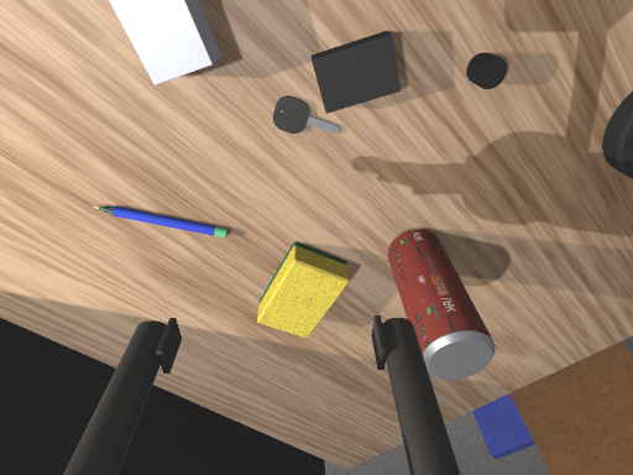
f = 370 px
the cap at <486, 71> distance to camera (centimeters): 25.8
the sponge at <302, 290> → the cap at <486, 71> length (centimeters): 23.6
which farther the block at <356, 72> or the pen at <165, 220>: pen
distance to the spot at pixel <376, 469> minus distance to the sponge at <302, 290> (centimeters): 195.7
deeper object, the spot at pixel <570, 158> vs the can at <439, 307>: spot at pixel <570, 158>
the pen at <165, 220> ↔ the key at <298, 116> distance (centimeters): 15.4
